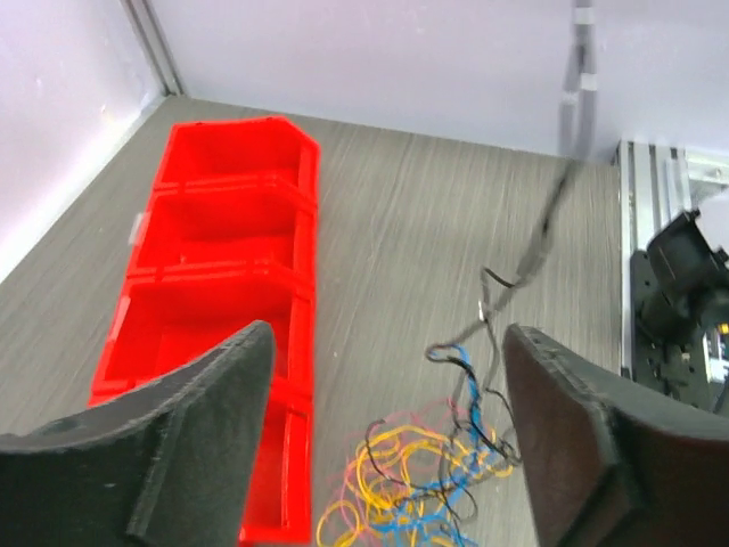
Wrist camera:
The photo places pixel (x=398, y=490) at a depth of 434mm.
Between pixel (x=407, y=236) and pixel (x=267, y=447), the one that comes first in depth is pixel (x=267, y=447).
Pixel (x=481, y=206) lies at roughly 632mm from the camera.
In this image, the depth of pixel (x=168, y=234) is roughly 573mm.
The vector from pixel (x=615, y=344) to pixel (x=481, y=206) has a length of 238mm.
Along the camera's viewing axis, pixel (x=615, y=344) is 501mm out.
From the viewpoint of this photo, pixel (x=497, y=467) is 440mm away.
